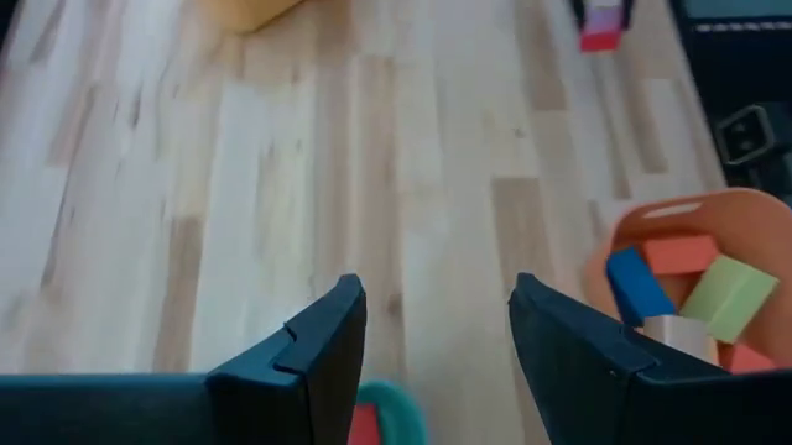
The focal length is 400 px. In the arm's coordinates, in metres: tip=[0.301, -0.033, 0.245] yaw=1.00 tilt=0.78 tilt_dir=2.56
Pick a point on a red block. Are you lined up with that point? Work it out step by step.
Red block: pixel (364, 409)
Where the gripper would land, going straight down: (411, 371)
Gap right in the image ≈ -0.036 m
Gap up in the image ≈ -0.028 m
Image right, in the arm's axes = (cos(yaw), sin(yaw)) = (cos(1.00), sin(1.00)) = (0.540, 0.841)
Image up, in the arm's axes = (-sin(yaw), cos(yaw)) = (-0.841, 0.540)
Move = gap right × image right + gap up × image up = -0.036 × (0.540, 0.841) + (-0.028) × (-0.841, 0.540) = (0.004, -0.045) m
Target = tip + move = (0.301, -0.033) + (0.004, -0.045) = (0.305, -0.078) m
Length of the move = √(0.004² + (-0.045)²) = 0.045 m
Lined up (within 0.02 m)? 0.045 ≥ 0.02, so no
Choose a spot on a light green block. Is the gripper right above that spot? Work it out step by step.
Light green block: pixel (733, 291)
Where the gripper would land, going straight down: (411, 371)
Gap right in the image ≈ 0.241 m
Gap up in the image ≈ 0.051 m
Image right, in the arm's axes = (cos(yaw), sin(yaw)) = (cos(1.00), sin(1.00)) = (0.540, 0.841)
Image up, in the arm's axes = (-sin(yaw), cos(yaw)) = (-0.841, 0.540)
Move = gap right × image right + gap up × image up = 0.241 × (0.540, 0.841) + 0.051 × (-0.841, 0.540) = (0.087, 0.230) m
Target = tip + move = (0.301, -0.033) + (0.087, 0.230) = (0.388, 0.197) m
Length of the move = √(0.087² + 0.230²) = 0.246 m
Lined up (within 0.02 m)? 0.246 ≥ 0.02, so no
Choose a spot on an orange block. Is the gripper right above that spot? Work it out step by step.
Orange block: pixel (677, 255)
Where the gripper would land, going straight down: (411, 371)
Gap right in the image ≈ 0.220 m
Gap up in the image ≈ 0.087 m
Image right, in the arm's axes = (cos(yaw), sin(yaw)) = (cos(1.00), sin(1.00)) = (0.540, 0.841)
Image up, in the arm's axes = (-sin(yaw), cos(yaw)) = (-0.841, 0.540)
Move = gap right × image right + gap up × image up = 0.220 × (0.540, 0.841) + 0.087 × (-0.841, 0.540) = (0.046, 0.232) m
Target = tip + move = (0.301, -0.033) + (0.046, 0.232) = (0.347, 0.199) m
Length of the move = √(0.046² + 0.232²) = 0.237 m
Lined up (within 0.02 m)? 0.237 ≥ 0.02, so no
